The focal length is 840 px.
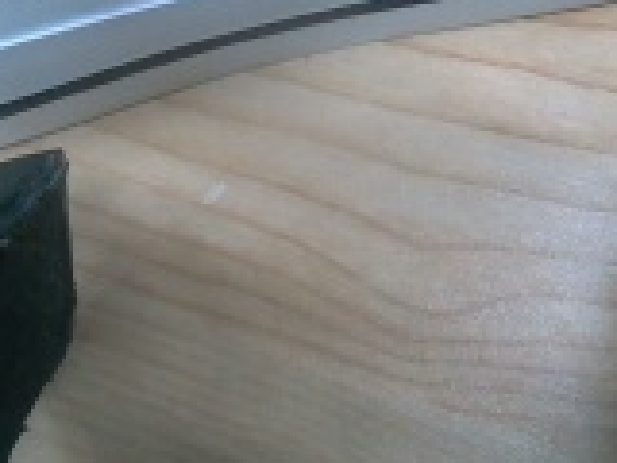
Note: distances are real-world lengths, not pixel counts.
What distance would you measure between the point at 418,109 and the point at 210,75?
0.097 ft

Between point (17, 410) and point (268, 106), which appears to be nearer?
point (17, 410)

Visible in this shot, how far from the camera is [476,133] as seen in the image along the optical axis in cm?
11.5

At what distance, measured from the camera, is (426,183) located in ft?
0.367

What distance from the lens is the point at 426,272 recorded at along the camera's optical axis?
4.21 inches

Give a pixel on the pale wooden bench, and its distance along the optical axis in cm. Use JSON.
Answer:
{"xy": [414, 229], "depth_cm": 10.9}

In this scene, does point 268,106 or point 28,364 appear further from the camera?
point 268,106

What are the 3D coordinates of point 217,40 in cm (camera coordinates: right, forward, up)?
(-1.2, 10.8, 2.5)

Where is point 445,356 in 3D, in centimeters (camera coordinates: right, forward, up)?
(1.6, 10.3, -1.5)

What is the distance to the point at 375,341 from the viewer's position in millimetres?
103

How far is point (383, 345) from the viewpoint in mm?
103

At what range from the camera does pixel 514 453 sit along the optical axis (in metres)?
0.098

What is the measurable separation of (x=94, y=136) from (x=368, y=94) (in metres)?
0.039

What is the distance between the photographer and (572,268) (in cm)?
10.7

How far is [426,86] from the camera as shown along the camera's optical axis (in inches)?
4.65

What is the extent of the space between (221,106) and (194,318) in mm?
31
